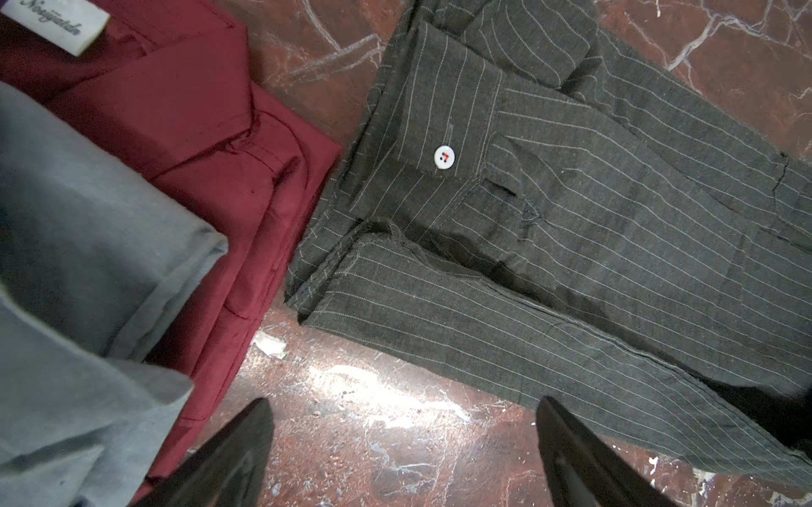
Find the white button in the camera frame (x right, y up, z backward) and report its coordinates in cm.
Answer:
(2.2, 5.0, -15.7)
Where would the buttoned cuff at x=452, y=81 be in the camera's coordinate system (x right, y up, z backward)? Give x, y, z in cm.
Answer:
(2.5, 8.4, -14.9)
